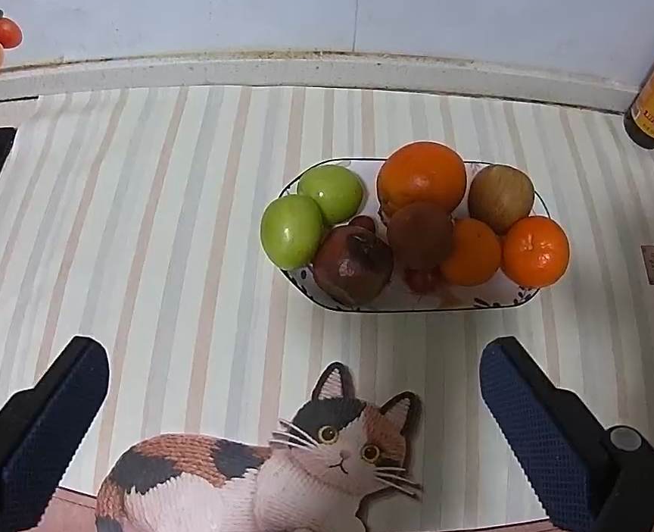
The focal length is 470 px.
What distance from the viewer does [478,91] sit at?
53.0 centimetres

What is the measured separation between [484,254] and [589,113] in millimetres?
326

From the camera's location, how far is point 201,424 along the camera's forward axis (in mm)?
378

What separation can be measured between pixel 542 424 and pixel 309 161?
433 millimetres

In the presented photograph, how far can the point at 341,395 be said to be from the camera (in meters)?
0.394

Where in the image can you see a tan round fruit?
[501,196]

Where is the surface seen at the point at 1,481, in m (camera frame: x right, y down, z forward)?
(-0.056, 0.041, 0.062)

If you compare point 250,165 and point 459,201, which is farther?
point 250,165

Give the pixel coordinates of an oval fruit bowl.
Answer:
(484,301)

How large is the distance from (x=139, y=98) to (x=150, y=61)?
51 millimetres

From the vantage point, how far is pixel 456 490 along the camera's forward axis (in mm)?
361

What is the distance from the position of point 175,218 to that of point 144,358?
14.7 centimetres

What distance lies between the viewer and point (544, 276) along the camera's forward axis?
376 millimetres

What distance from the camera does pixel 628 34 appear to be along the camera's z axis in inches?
16.91

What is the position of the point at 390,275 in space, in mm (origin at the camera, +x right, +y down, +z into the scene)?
(53, 8, 385)

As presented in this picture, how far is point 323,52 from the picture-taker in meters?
0.499

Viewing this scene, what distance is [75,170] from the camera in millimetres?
475

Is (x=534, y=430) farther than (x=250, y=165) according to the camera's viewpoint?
No

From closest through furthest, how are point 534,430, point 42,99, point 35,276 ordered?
point 534,430, point 35,276, point 42,99
